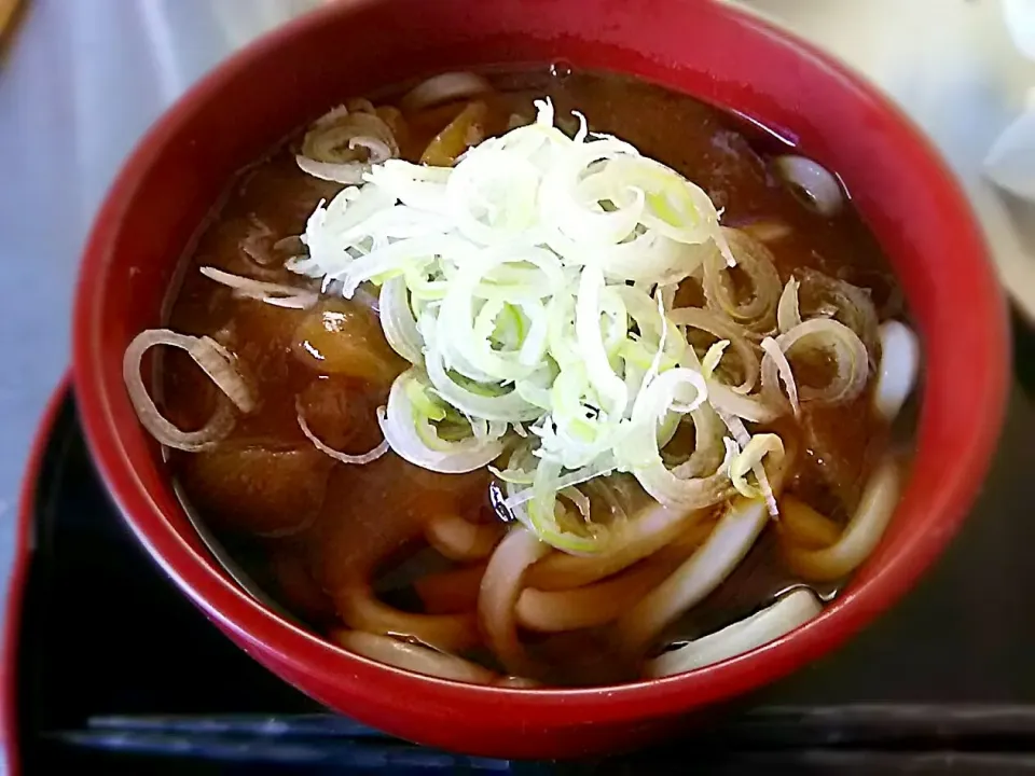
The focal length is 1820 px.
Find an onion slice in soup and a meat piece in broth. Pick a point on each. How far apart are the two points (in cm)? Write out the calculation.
Onion slice in soup: pixel (210, 368), depth: about 32.8 cm
Meat piece in broth: pixel (258, 486), depth: about 31.9 cm
Offset in the image plane: about 2.3 cm
Depth offset = 32.8 - 31.9 = 0.9 cm
Straight-line distance = sqrt(offset in the image plane^2 + depth offset^2) = sqrt(2.3^2 + 0.9^2) = 2.5 cm
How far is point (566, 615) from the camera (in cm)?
31.5
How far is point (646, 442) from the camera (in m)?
0.30
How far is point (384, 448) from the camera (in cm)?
32.3
